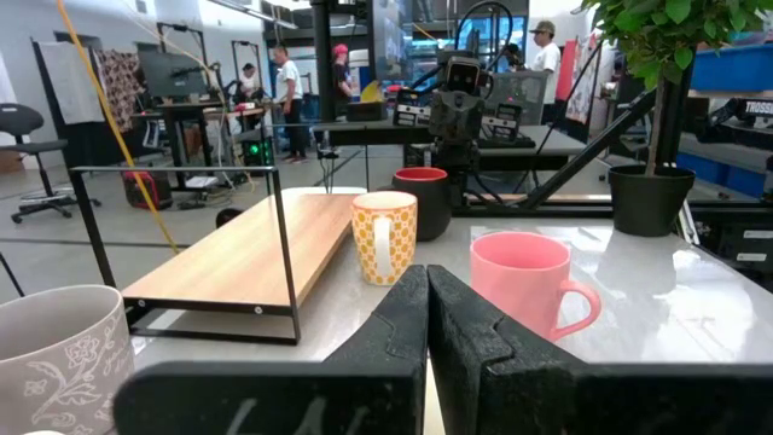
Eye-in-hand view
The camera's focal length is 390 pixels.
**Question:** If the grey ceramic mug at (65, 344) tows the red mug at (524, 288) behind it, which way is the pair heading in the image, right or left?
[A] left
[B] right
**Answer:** A

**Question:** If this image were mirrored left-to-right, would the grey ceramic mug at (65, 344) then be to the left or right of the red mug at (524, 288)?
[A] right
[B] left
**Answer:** A

